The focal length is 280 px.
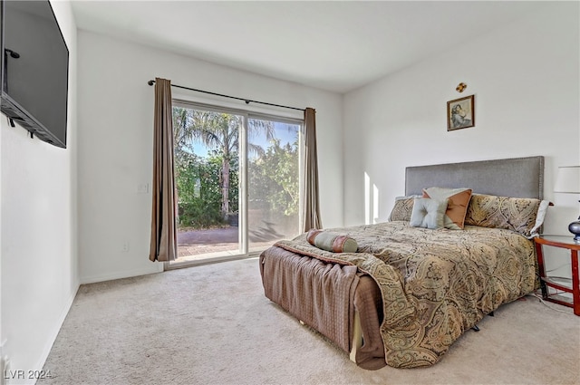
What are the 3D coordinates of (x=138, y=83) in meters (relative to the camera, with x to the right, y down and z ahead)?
(-1.78, -1.27, 3.32)

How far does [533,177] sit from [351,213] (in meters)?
2.60

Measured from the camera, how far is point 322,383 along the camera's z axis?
1.44 metres

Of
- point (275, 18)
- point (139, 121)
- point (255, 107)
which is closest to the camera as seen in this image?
point (275, 18)

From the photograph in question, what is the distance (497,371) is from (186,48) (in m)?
4.02

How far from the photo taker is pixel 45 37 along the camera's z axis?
1422 mm

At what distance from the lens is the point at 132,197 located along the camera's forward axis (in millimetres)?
3309

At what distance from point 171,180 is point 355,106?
3.21 m

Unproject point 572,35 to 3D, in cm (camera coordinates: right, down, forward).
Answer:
(250, -139, 252)

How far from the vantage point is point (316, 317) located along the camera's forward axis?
1.87 meters

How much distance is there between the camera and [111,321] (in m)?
2.15

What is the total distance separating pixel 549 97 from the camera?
2664 mm

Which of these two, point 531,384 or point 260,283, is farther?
point 260,283

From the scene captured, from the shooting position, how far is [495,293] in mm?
2074

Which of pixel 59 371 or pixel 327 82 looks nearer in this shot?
pixel 59 371

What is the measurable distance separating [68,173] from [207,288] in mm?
1660

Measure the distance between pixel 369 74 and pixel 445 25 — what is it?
1.33 m

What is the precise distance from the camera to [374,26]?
9.64 ft

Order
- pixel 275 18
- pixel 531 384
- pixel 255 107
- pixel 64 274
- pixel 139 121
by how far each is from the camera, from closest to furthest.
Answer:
pixel 531 384 → pixel 64 274 → pixel 275 18 → pixel 139 121 → pixel 255 107

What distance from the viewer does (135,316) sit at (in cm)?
223

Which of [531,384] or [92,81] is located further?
[92,81]

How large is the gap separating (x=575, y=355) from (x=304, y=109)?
3.98 meters

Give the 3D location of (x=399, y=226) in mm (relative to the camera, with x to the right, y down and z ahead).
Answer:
(1157, 355, 3010)
